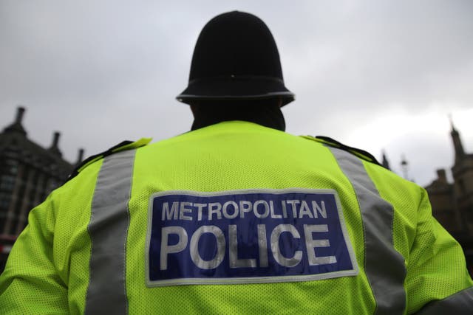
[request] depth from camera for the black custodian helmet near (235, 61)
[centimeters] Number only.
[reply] 88.0
